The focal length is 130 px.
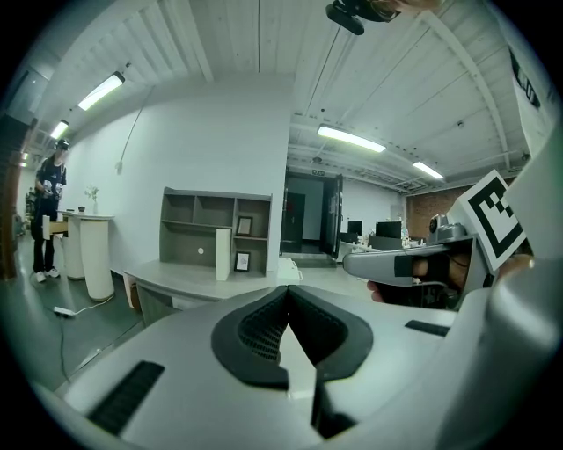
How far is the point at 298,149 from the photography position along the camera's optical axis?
2522mm

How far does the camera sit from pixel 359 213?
3766 millimetres

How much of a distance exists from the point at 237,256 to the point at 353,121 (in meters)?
2.587

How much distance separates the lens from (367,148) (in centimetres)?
237.8

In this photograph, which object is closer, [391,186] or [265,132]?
[265,132]

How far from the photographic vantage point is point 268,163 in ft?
3.388

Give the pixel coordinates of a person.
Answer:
(52, 177)

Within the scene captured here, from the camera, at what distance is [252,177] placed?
1017 mm

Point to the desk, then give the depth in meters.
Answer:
[198, 276], 0.754 meters

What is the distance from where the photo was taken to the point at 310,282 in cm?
246.2

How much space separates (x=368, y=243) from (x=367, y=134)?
219.1 centimetres

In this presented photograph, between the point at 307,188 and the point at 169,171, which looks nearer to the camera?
the point at 169,171

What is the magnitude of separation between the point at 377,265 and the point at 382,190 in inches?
203.37

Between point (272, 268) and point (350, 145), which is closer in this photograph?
point (272, 268)

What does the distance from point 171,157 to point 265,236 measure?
1.112 meters

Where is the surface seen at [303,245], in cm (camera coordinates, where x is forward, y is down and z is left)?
(405.8, 68.4, -67.2)

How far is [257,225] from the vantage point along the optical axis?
3.348ft

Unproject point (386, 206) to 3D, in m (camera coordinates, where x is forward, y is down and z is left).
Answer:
(3.909, -0.612, -3.618)

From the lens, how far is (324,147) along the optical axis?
2474mm
